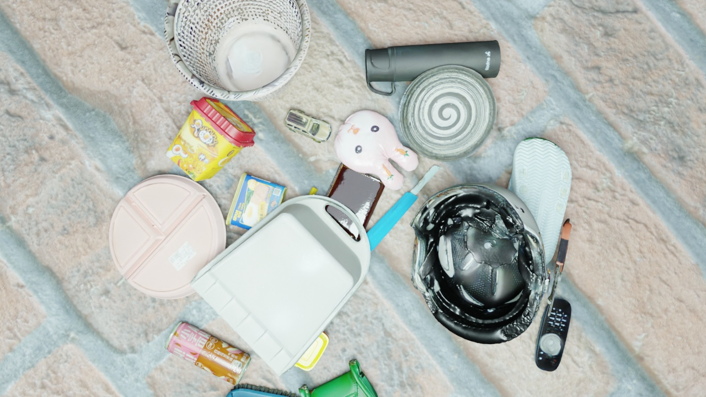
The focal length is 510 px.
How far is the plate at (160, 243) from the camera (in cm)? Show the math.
Endpoints: (167, 174), (167, 298)
True size: about 22.6 cm
Size in pixels = 298 - 174 = 124 px
Depth = focal length * true size / size in pixels = 510 * 22.6 / 124 = 93.0 cm
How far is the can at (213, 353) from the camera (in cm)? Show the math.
Endpoints: (171, 333), (244, 371)
True size: about 15.0 cm
Size in pixels = sqrt((244 - 171)^2 + (371 - 333)^2) = 82 px
Depth = focal length * true size / size in pixels = 510 * 15.0 / 82 = 93.3 cm
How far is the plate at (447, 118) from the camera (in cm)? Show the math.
Endpoints: (398, 112), (496, 112)
True size: about 18.2 cm
Size in pixels = 496 - 398 = 98 px
Depth = focal length * true size / size in pixels = 510 * 18.2 / 98 = 94.7 cm
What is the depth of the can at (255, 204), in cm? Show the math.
Endpoints: (264, 179), (246, 230)
True size: about 9.8 cm
Size in pixels = sqrt((264 - 246)^2 + (230 - 179)^2) = 54 px
Depth = focal length * true size / size in pixels = 510 * 9.8 / 54 = 92.6 cm
